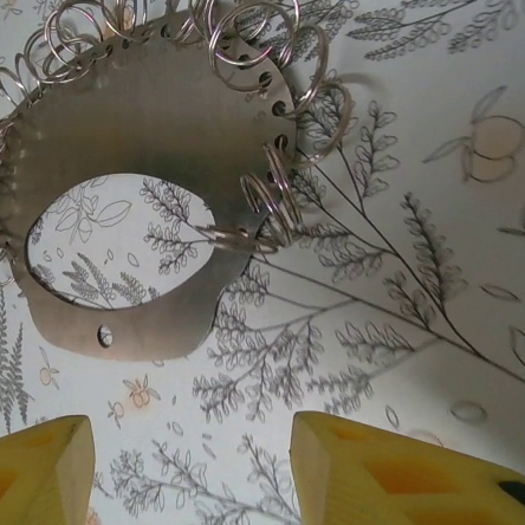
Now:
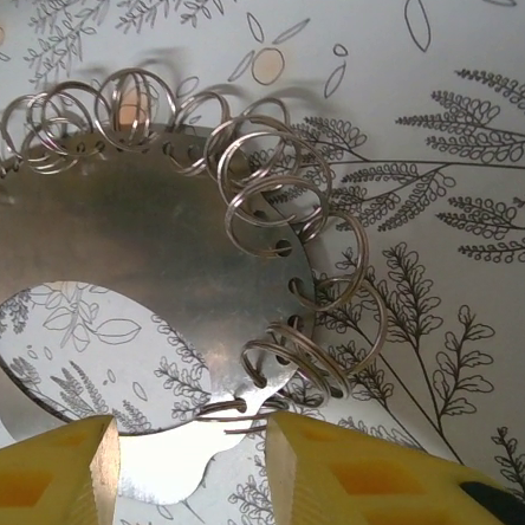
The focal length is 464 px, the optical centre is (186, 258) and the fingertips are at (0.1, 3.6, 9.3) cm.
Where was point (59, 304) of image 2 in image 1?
[67, 206]
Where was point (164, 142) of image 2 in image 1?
[162, 26]
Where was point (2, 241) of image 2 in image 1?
[32, 165]
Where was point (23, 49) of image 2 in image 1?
[32, 0]
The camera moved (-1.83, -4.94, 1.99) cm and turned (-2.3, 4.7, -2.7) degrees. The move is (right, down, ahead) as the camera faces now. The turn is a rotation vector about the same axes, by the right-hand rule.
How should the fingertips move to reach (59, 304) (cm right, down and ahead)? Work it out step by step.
Match in image 1: (67, 206)
Lens distortion: small
With the camera's turn undone = (67, 206) rotated by (2.3, -4.7, 2.7) degrees = (28, 179)
Disparity in y = 179 - 304 = -125 px
Pixels from centre = 179 - 258 = -79 px
Depth = (focal length * move down - pixels from centre * move ahead) / disparity = (464 * (-4.94) - (-79) * 1.99) / (-125) = (-2292.16 - (-157.21)) / (-125) = -2134.95 / (-125) = 17.1 cm
Right of the camera = (x - centre x) * depth / focal length = (59 - 186) * 17.1 / 464 = -4.7 cm
Down from the camera = (y - centre y) * depth / focal length = (304 - 258) * 17.1 / 464 = 1.7 cm
Offset = (right, down, depth) - fingertips = (-4.7, 1.7, 17.1) - (0.1, 3.6, 9.3) = (-4.8, -1.9, 7.8) cm
Is that point where the fingertips would close? no
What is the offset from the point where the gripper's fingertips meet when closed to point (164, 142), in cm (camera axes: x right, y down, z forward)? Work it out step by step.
Match in image 1: (162, 26)
Lens distortion: small
With the camera's turn undone = (162, 26) rotated by (2.3, -4.7, 2.7) degrees = (134, -1)
Disparity in y = -1 - 142 = -143 px
Pixels from centre = -1 - 258 = -259 px
Depth = (focal length * move down - pixels from centre * move ahead) / disparity = (464 * (-4.94) - (-259) * 1.99) / (-143) = (-2292.16 - (-515.41)) / (-143) = -1776.75 / (-143) = 12.4 cm
Right of the camera = (x - centre x) * depth / focal length = (164 - 186) * 12.4 / 464 = -0.6 cm
Down from the camera = (y - centre y) * depth / focal length = (142 - 258) * 12.4 / 464 = -3.1 cm
Offset = (right, down, depth) - fingertips = (-0.6, -3.1, 12.4) - (0.1, 3.6, 9.3) = (-0.7, -6.7, 3.1) cm
Is that point where the fingertips would close? no
